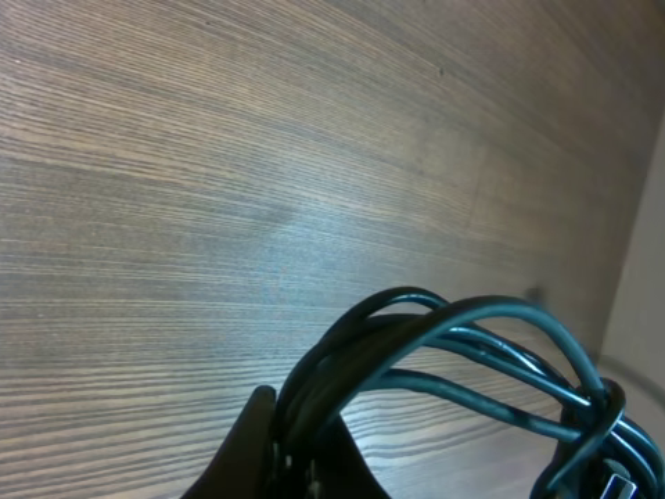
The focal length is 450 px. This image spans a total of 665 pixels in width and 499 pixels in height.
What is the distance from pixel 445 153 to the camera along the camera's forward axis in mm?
458

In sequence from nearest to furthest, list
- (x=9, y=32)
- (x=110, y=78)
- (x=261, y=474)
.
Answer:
(x=261, y=474) → (x=9, y=32) → (x=110, y=78)

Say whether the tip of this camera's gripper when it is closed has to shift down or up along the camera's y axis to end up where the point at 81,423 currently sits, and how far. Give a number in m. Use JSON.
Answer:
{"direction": "down", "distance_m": 0.079}

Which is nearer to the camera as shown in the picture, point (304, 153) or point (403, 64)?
point (304, 153)

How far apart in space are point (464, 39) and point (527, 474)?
66.1 centimetres

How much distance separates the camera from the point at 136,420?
0.301 metres

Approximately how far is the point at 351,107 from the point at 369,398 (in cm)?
28.1

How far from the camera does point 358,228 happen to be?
1.314 ft

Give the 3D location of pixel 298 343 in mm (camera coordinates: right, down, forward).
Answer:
(-29, 79, 382)

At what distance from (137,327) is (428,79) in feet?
1.078

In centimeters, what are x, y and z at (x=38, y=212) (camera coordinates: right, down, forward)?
(-16.7, -2.1, 24.0)

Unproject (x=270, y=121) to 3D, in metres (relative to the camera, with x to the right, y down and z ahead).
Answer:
(-0.045, -0.093, 0.325)

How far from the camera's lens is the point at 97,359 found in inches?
10.88

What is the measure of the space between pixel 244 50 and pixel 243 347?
0.710 ft

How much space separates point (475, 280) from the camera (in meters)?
0.537

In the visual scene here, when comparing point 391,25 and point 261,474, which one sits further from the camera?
point 391,25

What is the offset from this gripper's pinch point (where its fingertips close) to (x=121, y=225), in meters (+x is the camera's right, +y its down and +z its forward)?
(-0.123, -0.049, 0.176)

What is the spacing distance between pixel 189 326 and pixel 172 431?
0.081 meters

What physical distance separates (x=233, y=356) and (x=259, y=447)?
289 millimetres

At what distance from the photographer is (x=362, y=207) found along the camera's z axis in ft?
1.311

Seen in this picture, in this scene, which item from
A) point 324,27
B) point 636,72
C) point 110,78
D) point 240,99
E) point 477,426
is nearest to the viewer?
point 110,78

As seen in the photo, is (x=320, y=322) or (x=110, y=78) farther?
(x=320, y=322)

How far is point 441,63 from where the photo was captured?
1.404 ft

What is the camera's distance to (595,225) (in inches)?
27.99

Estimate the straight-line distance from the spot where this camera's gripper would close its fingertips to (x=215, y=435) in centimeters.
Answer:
28.8

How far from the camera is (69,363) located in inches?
10.47

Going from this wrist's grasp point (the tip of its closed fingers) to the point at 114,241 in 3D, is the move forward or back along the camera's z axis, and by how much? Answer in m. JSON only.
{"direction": "forward", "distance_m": 0.175}
